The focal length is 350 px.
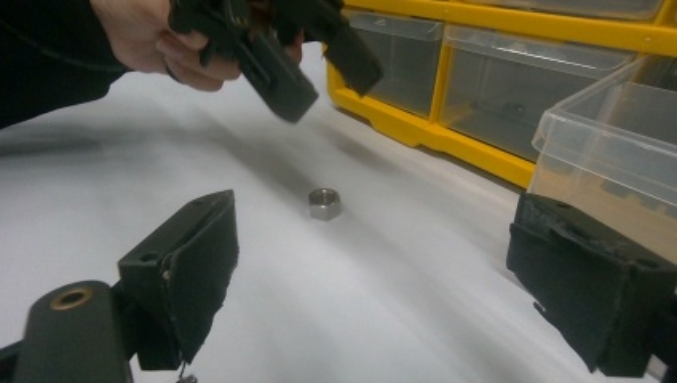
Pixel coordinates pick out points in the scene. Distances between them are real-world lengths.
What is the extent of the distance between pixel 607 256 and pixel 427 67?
0.833 feet

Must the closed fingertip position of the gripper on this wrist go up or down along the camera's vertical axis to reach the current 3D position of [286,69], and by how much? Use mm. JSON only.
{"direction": "up", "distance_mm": 61}

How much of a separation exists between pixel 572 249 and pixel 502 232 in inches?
6.42

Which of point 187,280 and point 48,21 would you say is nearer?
point 187,280

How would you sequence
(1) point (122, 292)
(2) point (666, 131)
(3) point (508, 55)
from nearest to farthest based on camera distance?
(1) point (122, 292) → (2) point (666, 131) → (3) point (508, 55)

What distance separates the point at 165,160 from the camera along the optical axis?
30.6 cm

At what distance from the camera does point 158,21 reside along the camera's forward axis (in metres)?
0.214

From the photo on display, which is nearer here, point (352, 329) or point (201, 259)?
point (201, 259)

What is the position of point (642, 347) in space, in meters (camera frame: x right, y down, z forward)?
(0.058, 0.030, 0.066)

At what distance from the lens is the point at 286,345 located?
162 mm

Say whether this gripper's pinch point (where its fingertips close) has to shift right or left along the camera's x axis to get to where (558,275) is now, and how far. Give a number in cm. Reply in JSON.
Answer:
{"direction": "right", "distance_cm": 4.0}

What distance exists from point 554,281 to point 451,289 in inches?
4.53

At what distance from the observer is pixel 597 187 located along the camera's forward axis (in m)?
0.125

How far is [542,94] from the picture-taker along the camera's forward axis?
8.98 inches

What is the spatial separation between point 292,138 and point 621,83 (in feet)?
0.817

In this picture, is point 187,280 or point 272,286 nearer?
point 187,280

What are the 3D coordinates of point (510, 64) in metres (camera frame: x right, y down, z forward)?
(0.118, -0.087, 0.237)

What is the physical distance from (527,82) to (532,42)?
0.089 ft

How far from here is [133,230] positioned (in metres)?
0.230

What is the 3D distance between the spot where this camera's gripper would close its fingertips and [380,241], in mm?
111

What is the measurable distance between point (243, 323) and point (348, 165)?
0.162 meters

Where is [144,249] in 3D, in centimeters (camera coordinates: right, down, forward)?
(-3.7, 1.1, 6.6)

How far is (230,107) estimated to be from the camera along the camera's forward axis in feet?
1.321

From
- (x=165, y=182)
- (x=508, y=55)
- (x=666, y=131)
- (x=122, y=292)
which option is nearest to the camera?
(x=122, y=292)

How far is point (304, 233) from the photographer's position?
22.5cm

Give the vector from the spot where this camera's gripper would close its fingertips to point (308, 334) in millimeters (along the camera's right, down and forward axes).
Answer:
(-23, 62, 54)

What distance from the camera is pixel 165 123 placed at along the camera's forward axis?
0.369m
